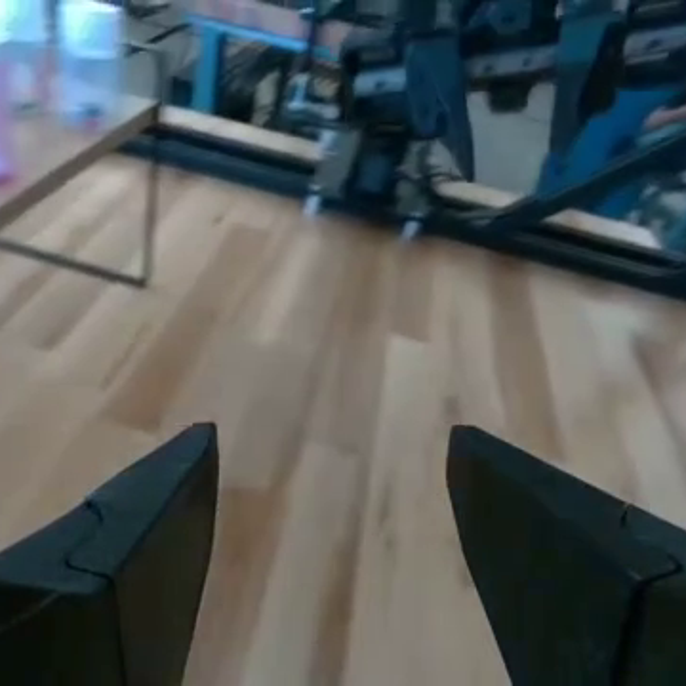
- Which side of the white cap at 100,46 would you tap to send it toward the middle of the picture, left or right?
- left
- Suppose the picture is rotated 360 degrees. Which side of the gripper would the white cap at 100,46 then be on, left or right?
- left
